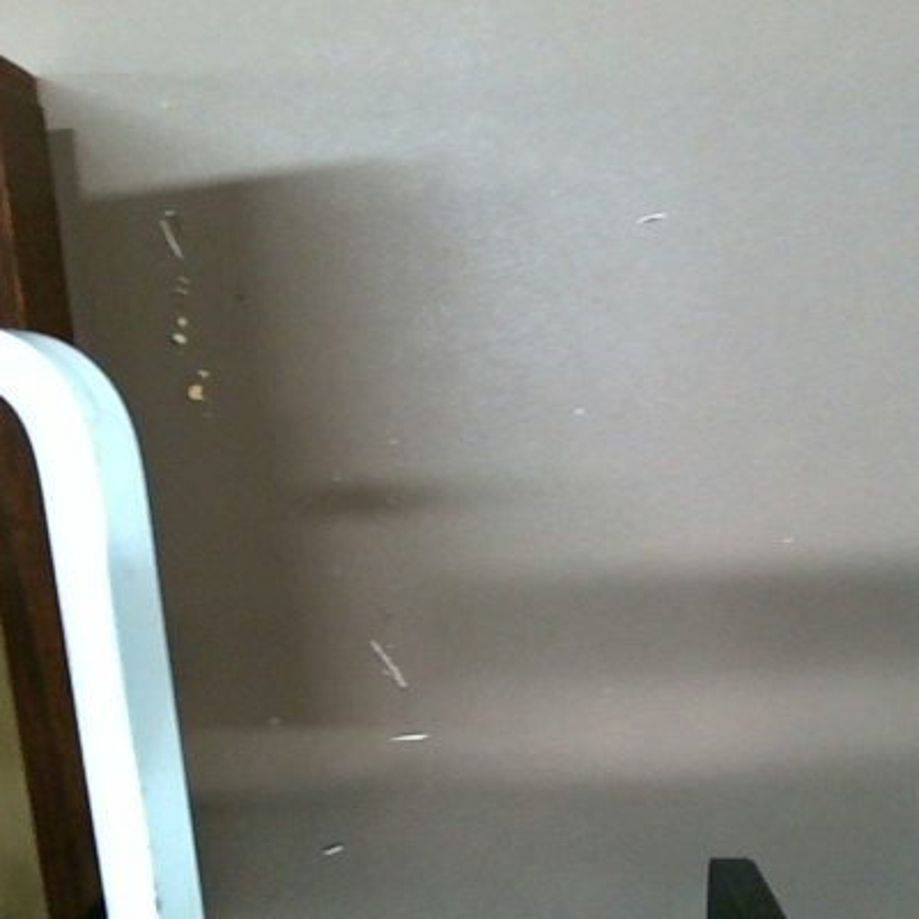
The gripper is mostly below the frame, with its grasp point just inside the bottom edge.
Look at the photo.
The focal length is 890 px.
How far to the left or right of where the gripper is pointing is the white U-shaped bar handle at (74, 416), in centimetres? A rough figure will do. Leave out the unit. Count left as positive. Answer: +4
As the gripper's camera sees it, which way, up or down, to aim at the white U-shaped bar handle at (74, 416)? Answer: up
